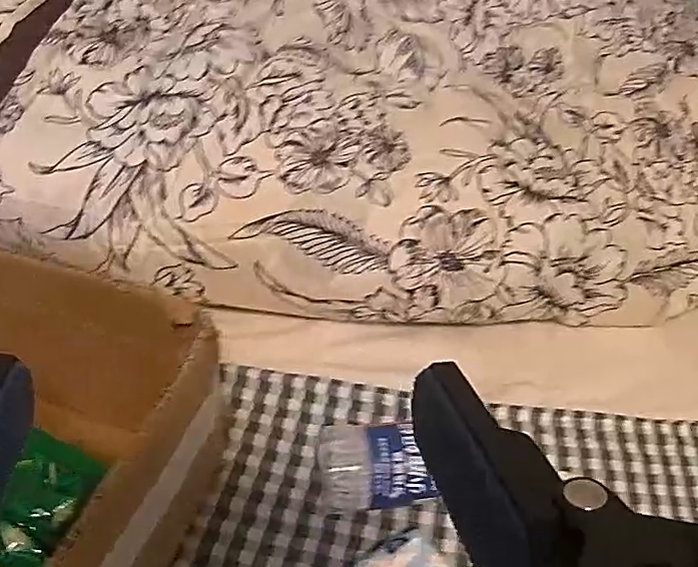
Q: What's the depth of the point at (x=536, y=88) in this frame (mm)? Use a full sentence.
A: In this image, the depth of the point at (x=536, y=88) is roughly 655 mm.
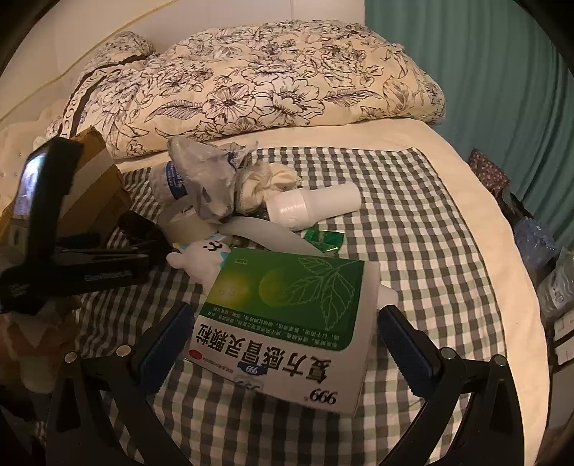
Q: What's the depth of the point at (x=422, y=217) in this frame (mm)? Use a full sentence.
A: In this image, the depth of the point at (x=422, y=217) is roughly 224 mm.
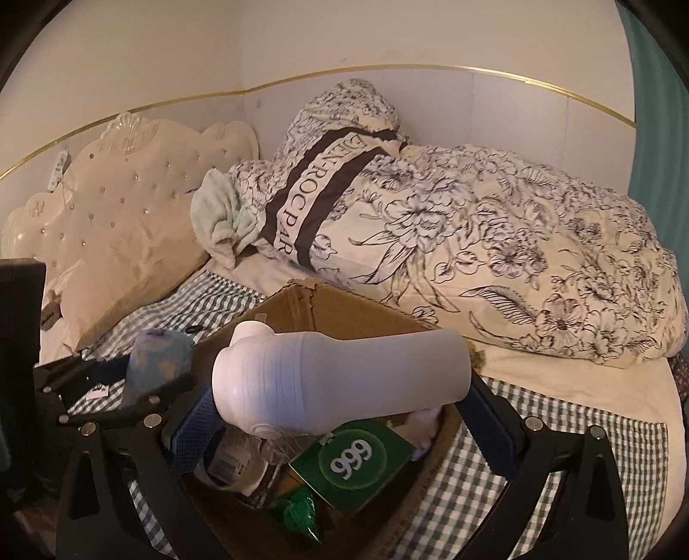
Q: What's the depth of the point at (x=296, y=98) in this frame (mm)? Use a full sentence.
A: In this image, the depth of the point at (x=296, y=98) is roughly 1139 mm.
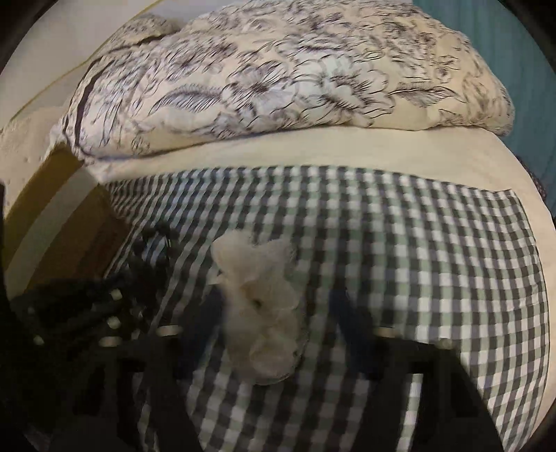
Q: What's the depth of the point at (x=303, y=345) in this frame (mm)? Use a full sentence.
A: In this image, the depth of the point at (x=303, y=345) is roughly 125 mm.
